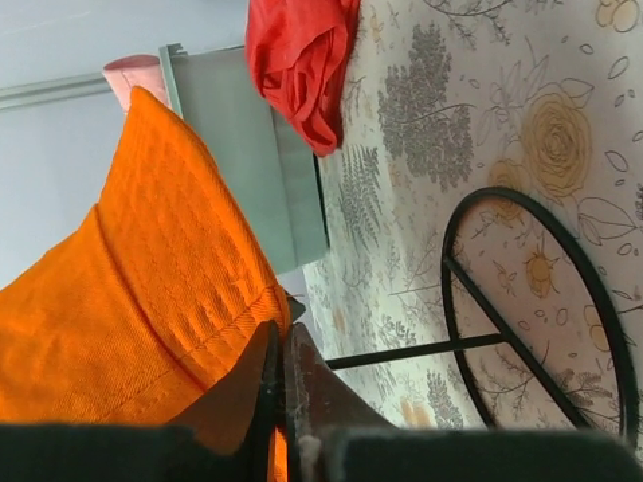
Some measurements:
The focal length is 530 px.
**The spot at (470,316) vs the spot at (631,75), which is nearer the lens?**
the spot at (631,75)

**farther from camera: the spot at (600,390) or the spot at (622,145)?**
the spot at (600,390)

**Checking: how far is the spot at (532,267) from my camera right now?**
about 0.229 meters

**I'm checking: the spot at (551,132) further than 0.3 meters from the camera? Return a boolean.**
false

